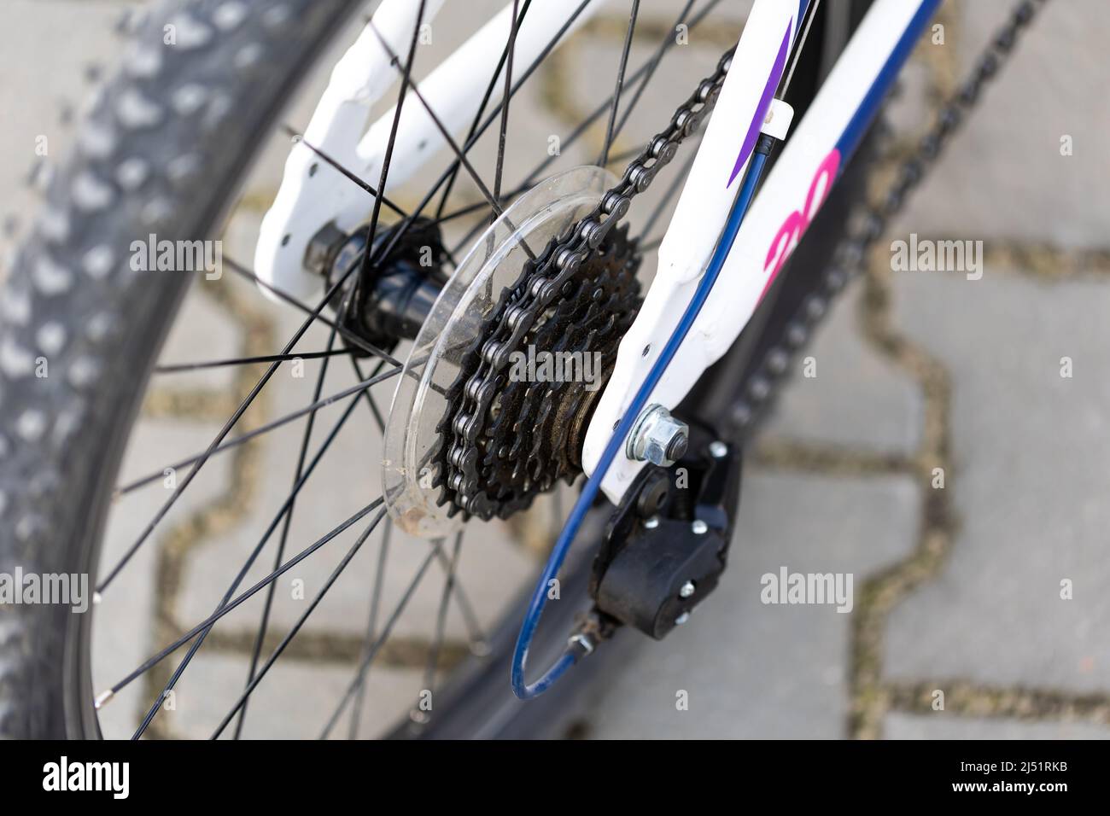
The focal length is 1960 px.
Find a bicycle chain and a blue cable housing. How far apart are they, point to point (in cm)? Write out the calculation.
Bicycle chain: at (536, 303), depth ~ 70.1 cm
Blue cable housing: at (618, 445), depth ~ 72.6 cm
Offset in the image plane ~ 6.0 cm
Depth offset = 72.6 - 70.1 = 2.5 cm
Straight-line distance = sqrt(offset in the image plane**2 + depth offset**2) = sqrt(6.0**2 + 2.5**2) = 6.5 cm
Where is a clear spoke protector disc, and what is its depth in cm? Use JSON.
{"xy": [462, 333], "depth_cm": 71.0}
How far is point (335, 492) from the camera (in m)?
1.060
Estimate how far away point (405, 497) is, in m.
0.732
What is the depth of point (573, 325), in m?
0.730
